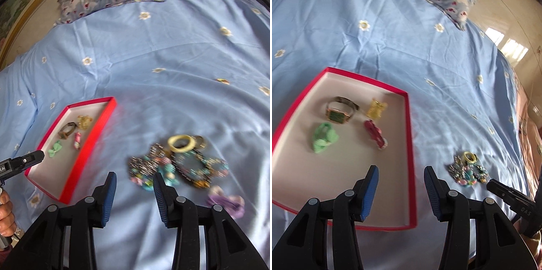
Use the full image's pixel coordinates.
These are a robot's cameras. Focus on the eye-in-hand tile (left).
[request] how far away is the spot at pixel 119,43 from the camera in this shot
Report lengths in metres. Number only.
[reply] 0.433
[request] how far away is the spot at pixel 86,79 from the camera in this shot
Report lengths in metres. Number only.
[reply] 0.511
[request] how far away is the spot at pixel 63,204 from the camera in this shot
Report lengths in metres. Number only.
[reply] 0.189
